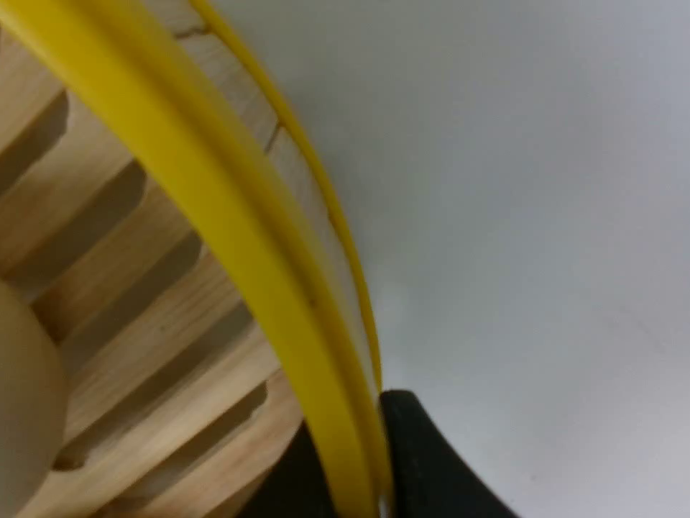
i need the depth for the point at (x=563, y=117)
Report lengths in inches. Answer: 5.5
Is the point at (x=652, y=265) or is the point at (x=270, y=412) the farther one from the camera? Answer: point at (x=652, y=265)
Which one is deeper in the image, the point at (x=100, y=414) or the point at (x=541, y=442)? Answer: point at (x=541, y=442)
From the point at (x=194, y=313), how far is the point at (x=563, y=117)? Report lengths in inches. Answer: 3.4
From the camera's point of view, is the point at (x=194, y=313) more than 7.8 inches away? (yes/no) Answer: No
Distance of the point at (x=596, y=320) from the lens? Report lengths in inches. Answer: 6.3
